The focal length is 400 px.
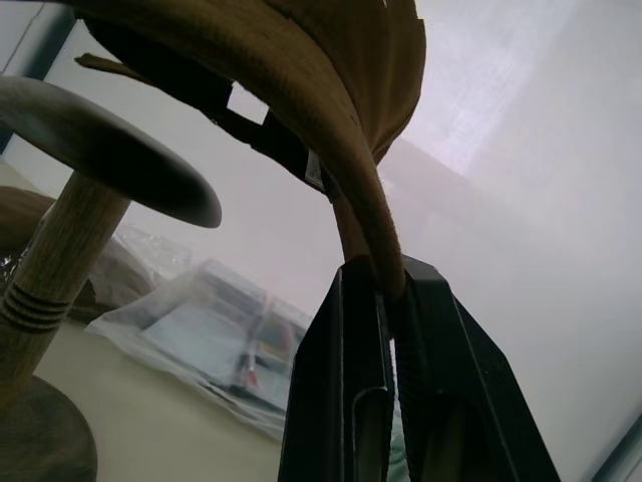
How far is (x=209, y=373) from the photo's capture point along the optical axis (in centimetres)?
35.9

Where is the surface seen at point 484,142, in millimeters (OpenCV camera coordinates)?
(297, -175, 708)

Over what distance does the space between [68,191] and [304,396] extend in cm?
16.6

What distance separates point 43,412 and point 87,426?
0.095ft

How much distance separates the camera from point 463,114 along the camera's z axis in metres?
0.705

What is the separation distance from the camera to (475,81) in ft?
2.293

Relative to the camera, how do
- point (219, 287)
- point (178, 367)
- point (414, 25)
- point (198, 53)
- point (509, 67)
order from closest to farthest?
1. point (198, 53)
2. point (414, 25)
3. point (178, 367)
4. point (219, 287)
5. point (509, 67)

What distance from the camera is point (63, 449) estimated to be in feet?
0.746

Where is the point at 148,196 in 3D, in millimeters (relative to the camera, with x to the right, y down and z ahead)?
(-67, -17, 156)

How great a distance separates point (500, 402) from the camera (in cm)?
6.0

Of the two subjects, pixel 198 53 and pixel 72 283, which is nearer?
pixel 198 53

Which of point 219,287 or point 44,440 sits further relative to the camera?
point 219,287

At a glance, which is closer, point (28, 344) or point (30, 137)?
point (30, 137)

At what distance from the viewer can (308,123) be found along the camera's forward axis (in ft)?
0.200

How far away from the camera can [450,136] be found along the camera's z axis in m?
0.710

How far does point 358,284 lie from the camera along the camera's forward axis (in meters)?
0.076

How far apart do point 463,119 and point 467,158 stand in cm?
6.8

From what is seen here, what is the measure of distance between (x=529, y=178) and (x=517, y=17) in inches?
10.96

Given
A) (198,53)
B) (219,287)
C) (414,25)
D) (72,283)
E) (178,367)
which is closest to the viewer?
(198,53)

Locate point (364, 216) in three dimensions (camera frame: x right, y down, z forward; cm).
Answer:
(0.8, -0.4, 6.8)

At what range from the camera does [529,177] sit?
71.0 cm

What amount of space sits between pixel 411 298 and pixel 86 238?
0.165 metres

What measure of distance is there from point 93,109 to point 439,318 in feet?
0.537
